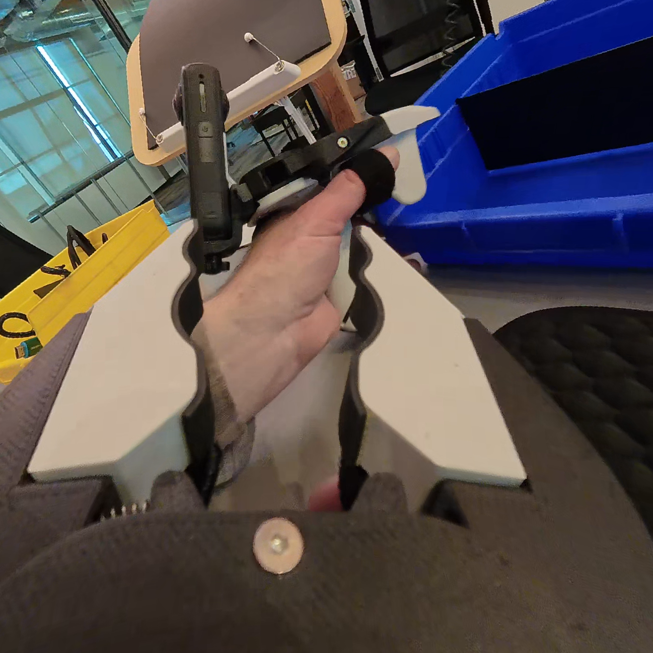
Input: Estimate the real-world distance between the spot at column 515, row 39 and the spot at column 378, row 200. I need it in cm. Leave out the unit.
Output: 30.1
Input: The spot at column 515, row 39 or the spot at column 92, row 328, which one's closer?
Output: spot at column 92, row 328
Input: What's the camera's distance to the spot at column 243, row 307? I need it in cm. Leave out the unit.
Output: 21.8
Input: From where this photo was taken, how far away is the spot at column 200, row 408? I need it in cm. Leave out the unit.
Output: 7.3
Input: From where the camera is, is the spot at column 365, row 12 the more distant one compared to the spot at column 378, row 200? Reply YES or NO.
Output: YES
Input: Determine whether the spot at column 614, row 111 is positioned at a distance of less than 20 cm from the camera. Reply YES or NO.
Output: NO
